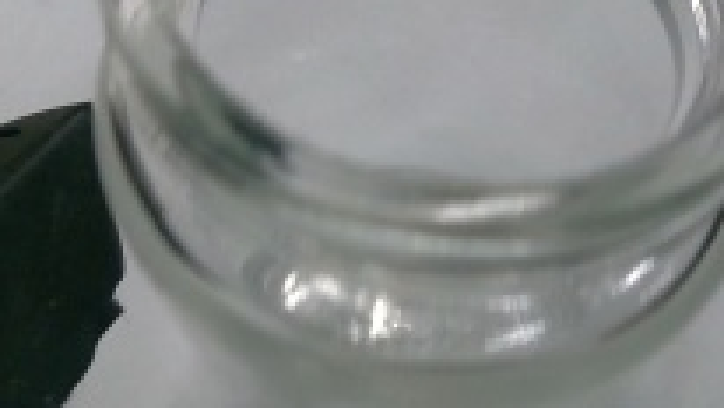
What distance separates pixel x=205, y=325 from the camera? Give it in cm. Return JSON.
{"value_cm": 14.1}
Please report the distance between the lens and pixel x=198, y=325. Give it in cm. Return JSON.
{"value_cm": 14.3}
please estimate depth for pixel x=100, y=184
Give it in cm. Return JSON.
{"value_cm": 8.5}
